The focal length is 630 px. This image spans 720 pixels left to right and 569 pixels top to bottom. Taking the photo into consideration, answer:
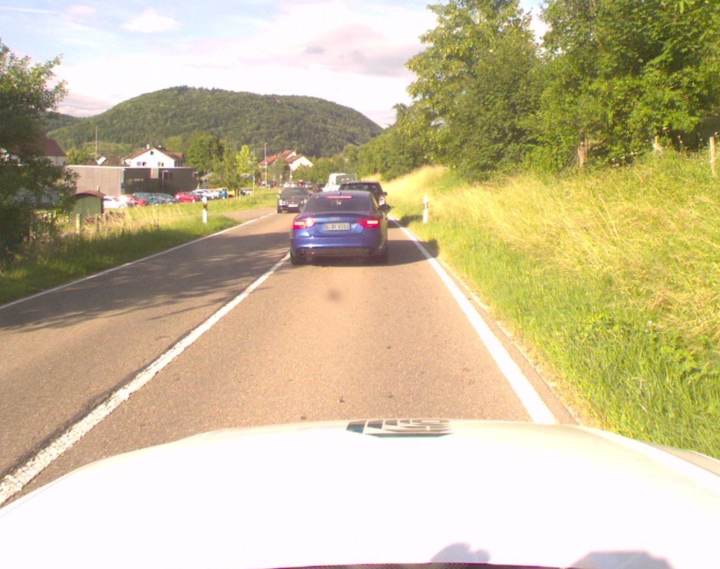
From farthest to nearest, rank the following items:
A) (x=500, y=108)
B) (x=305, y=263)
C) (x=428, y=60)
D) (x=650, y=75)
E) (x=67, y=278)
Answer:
(x=428, y=60)
(x=500, y=108)
(x=650, y=75)
(x=305, y=263)
(x=67, y=278)

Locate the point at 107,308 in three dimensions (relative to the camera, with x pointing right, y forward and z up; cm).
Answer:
(-317, 828, -25)

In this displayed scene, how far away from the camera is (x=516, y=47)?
90.8 feet

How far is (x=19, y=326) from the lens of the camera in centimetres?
731

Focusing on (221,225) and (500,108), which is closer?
(221,225)

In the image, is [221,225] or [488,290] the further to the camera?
[221,225]

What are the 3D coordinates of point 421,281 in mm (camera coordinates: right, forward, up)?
(943, 9591, 65)

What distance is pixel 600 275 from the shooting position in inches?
313

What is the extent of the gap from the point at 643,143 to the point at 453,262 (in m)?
8.01

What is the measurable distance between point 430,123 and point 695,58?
79.7 ft

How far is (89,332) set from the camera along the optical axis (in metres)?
6.84

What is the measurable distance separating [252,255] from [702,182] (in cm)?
893

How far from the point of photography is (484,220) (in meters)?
17.6

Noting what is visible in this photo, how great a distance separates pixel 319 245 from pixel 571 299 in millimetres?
5159

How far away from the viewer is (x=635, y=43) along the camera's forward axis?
621 inches

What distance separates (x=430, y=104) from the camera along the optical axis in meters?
33.8

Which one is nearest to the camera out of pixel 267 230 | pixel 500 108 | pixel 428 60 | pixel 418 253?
pixel 418 253

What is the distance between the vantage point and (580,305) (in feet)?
21.6

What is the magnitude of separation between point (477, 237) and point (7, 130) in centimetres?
944

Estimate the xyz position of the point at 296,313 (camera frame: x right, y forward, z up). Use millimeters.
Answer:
(-725, 7586, -307)

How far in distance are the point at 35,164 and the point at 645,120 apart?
1498cm

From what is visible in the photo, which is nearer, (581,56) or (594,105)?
(594,105)

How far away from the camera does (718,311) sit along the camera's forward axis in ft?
17.9
